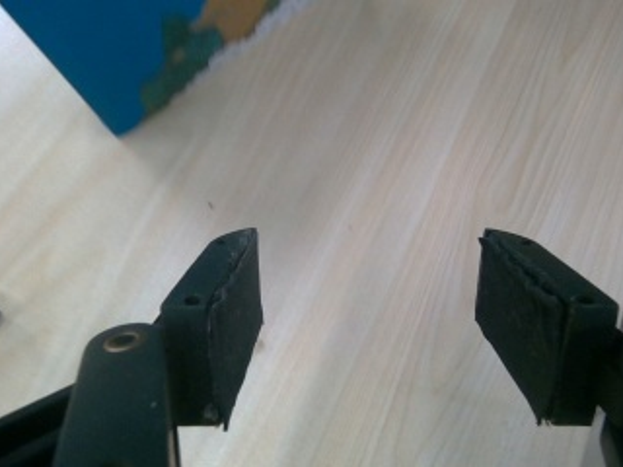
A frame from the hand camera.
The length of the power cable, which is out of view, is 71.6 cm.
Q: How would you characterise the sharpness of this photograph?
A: The photograph is somewhat soft and lacks crisp detail.
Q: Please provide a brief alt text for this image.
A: The two jaws of a gripper are held open above a light wood-grain surface, with part of a colourful object visible at the upper left.
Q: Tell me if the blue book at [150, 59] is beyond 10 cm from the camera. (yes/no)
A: yes
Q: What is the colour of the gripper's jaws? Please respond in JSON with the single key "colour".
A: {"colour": "black"}
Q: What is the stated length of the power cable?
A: The power cable is stated to be 71.6 cm long.
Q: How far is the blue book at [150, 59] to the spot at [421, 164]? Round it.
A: 14 cm
